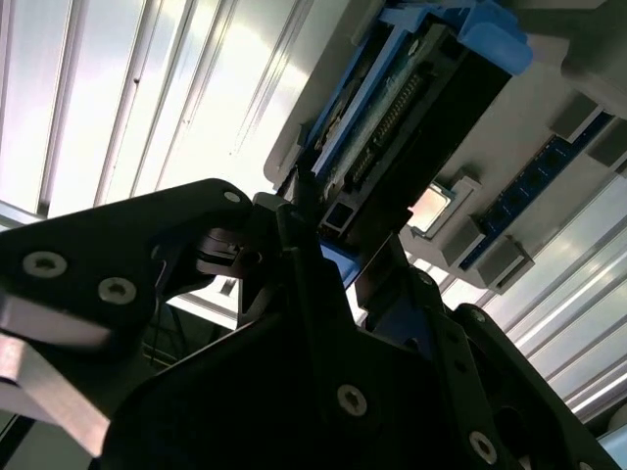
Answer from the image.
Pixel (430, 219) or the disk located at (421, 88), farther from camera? pixel (430, 219)
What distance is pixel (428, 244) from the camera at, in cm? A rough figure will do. approx. 30 cm
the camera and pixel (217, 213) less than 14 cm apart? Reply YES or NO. YES
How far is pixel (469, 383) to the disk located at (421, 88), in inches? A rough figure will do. approx. 3 in
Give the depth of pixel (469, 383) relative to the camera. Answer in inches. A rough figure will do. approx. 3 in
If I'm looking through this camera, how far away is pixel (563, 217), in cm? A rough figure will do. approx. 28 cm
